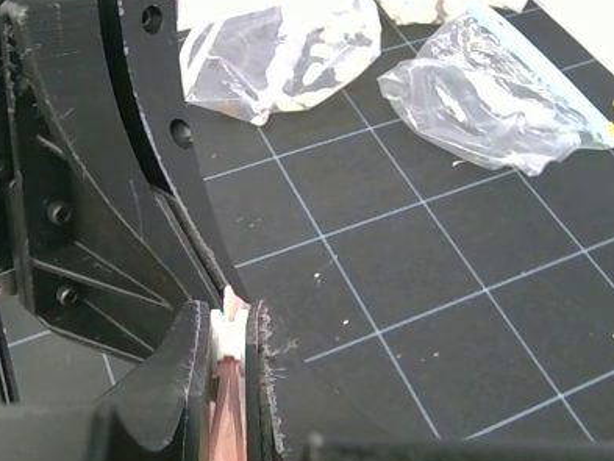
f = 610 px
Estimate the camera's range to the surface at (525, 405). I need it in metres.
0.495 m.
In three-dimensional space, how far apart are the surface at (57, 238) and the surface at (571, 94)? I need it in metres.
0.625 m.
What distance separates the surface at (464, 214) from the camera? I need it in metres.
0.597 m.
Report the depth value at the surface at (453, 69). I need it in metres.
0.686 m.
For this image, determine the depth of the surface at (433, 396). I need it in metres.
0.492 m.
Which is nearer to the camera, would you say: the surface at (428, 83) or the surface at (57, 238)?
The surface at (57, 238).
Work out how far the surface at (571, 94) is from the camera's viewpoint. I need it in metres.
0.675 m.
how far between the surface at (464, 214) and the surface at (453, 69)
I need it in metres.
0.183 m.
